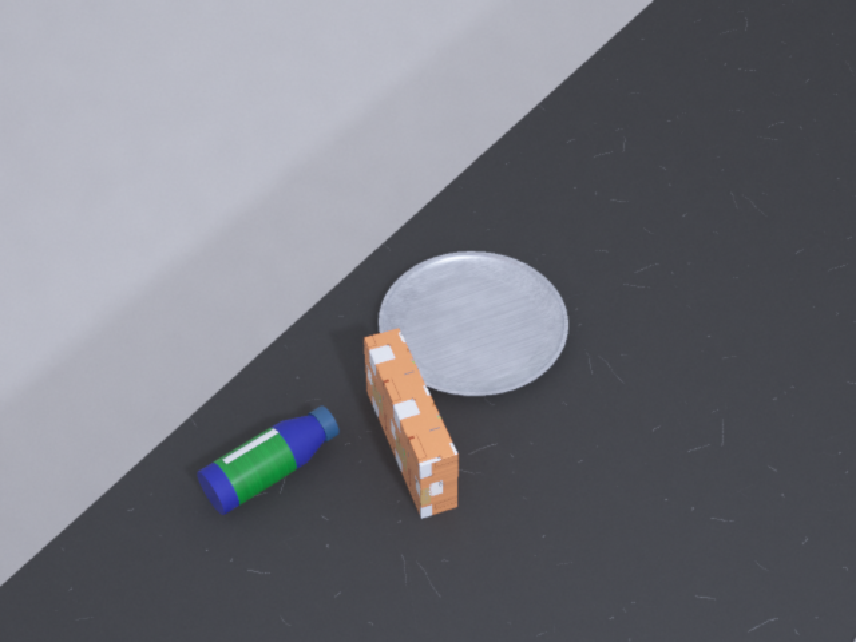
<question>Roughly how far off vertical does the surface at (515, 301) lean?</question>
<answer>~90 degrees.</answer>
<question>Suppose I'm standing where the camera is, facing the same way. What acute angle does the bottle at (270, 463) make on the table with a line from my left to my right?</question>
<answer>~38 degrees.</answer>
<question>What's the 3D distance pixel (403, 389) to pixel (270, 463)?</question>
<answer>~5 inches.</answer>
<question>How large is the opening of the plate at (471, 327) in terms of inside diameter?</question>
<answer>~7 inches.</answer>
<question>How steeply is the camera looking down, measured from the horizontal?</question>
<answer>~49 degrees.</answer>
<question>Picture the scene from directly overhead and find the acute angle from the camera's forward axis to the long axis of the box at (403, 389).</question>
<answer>~20 degrees.</answer>
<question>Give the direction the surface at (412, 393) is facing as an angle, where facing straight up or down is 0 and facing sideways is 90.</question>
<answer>~0 degrees.</answer>
